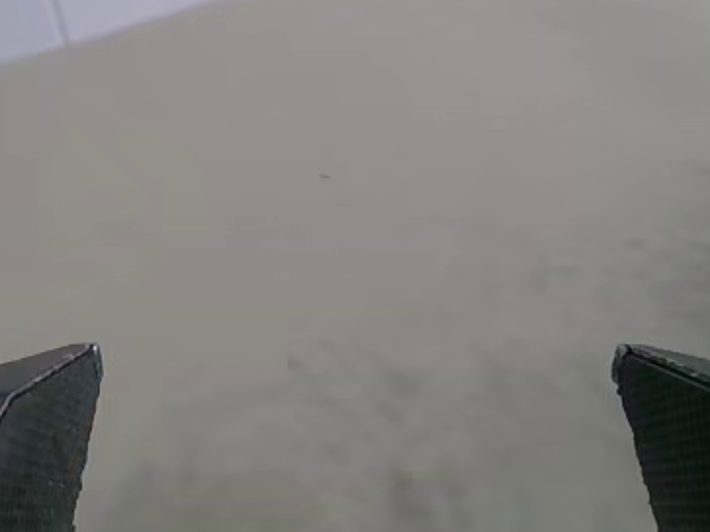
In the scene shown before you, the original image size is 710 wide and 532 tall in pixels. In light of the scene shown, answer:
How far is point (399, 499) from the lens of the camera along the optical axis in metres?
0.212

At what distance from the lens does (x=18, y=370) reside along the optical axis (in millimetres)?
83

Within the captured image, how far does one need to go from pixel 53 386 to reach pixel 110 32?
0.602 meters

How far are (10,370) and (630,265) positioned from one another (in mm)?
253

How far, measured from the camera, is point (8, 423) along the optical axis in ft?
0.232

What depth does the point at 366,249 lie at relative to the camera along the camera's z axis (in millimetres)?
315

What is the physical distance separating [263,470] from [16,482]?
0.157m

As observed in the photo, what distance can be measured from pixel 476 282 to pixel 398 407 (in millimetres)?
70

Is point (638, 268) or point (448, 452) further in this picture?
point (638, 268)

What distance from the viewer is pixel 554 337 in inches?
10.37

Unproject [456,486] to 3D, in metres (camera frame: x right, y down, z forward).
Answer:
(0.028, 0.062, 0.215)

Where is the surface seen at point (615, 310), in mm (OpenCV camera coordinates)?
(89, 16, 273)

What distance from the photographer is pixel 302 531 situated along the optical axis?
20.5 centimetres

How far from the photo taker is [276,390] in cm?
25.1

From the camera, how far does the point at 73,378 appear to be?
92mm

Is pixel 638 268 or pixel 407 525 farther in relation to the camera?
pixel 638 268

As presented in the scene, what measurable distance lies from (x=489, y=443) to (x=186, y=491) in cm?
9.0

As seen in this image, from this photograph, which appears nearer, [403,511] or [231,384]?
[403,511]

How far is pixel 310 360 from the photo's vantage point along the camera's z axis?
0.860 ft

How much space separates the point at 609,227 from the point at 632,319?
5.8cm

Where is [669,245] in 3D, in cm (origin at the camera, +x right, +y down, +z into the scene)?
(11.9, -0.8, 30.2)
